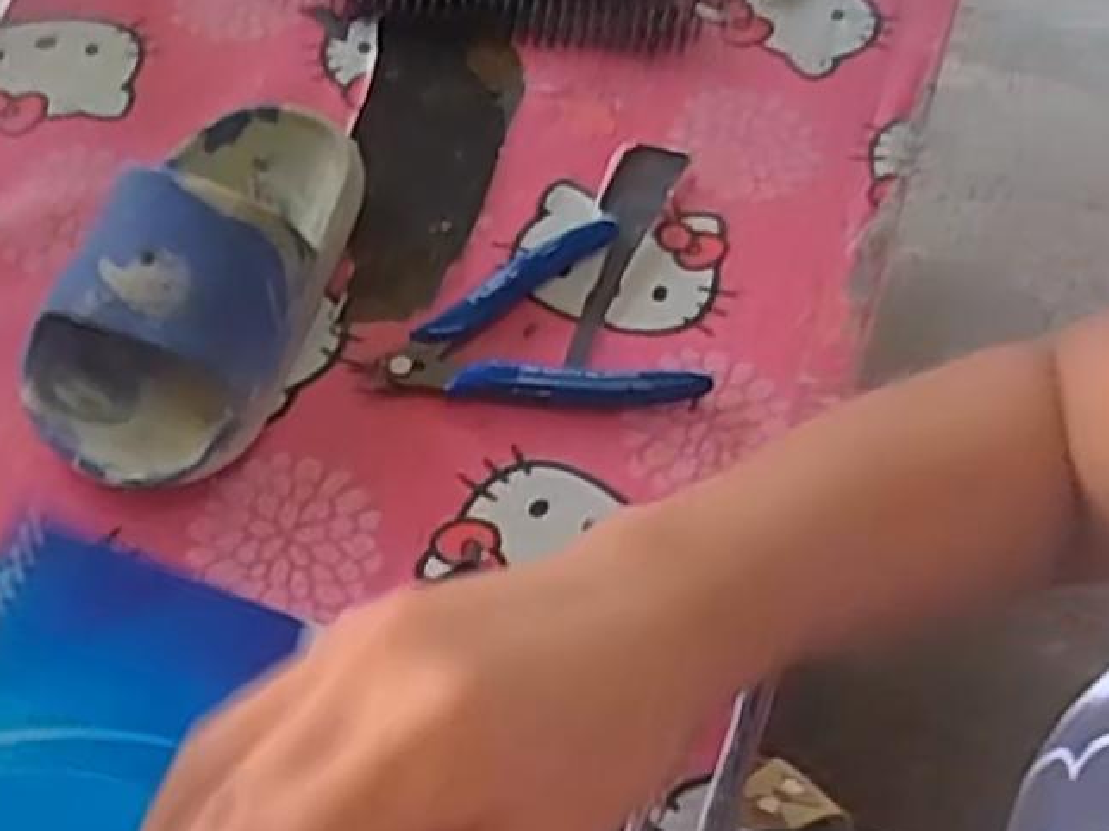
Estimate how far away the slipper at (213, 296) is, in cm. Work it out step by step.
Opposite edges: (285, 105), (95, 482)
True size across the line of sight ≈ 14.8 cm
Size in pixels = √((285 - 95)² + (482 - 105)²) = 422 px
Focal length ≈ 1330 px
Depth = focal length × true size / size in pixels = 1330 × 14.8 / 422 = 46.6 cm
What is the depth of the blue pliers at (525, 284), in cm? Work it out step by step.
Opposite edges: (365, 372), (709, 374)
True size across the line of sight ≈ 12.4 cm
Size in pixels = √((709 - 365)² + (374 - 372)²) = 344 px
Depth = focal length × true size / size in pixels = 1330 × 12.4 / 344 = 47.9 cm
